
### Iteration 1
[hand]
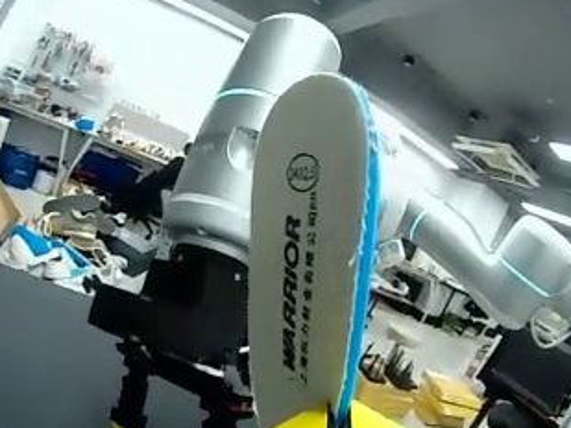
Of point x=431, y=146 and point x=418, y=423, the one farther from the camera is point x=431, y=146.

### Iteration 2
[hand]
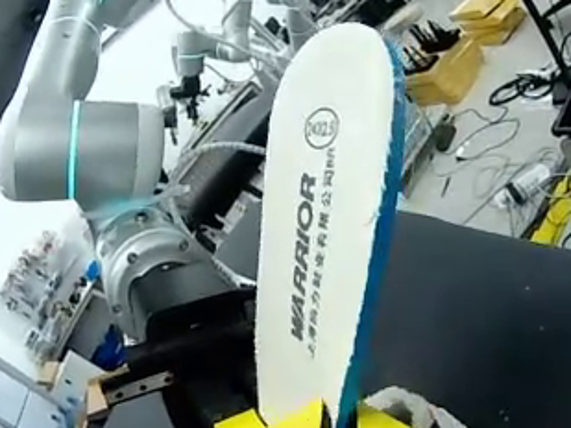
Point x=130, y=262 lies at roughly 0.28 m from the camera.
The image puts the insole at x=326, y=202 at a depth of 0.10 m.

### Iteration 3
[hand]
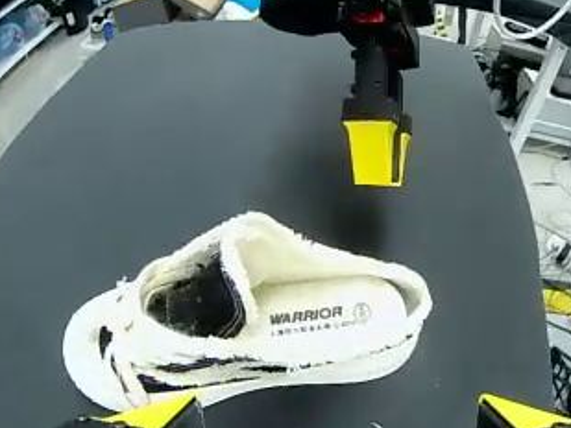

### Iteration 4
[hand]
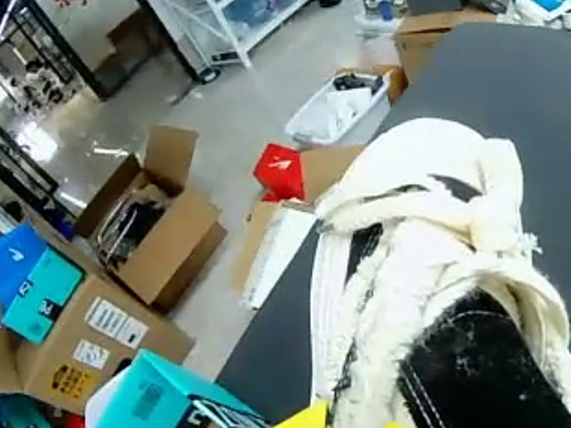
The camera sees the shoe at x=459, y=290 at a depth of 0.11 m.
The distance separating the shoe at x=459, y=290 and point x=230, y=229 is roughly 1.73 m.
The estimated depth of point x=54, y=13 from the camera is 2.28 m.
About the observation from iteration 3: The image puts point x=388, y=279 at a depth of 0.26 m.
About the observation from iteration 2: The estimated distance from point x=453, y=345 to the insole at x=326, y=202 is 0.15 m.
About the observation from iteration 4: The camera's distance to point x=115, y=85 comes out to 4.13 m.
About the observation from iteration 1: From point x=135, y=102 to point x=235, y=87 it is 4.66 m.
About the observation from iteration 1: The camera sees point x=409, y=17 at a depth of 3.89 m.
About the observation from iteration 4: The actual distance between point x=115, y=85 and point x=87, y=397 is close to 3.88 m.
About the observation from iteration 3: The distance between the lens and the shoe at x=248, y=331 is 0.18 m.
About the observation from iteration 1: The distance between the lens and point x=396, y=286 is 2.64 m.
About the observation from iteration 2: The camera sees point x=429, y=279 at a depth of 0.25 m.
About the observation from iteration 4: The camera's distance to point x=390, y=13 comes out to 1.74 m.
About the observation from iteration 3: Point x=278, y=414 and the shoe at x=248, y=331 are 0.10 m apart.
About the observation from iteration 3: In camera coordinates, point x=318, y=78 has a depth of 0.51 m.
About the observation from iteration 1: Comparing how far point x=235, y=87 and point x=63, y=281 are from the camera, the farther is point x=63, y=281.
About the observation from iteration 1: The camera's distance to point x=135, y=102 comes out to 4.42 m.
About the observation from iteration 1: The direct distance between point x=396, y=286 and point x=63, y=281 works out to 2.18 m.
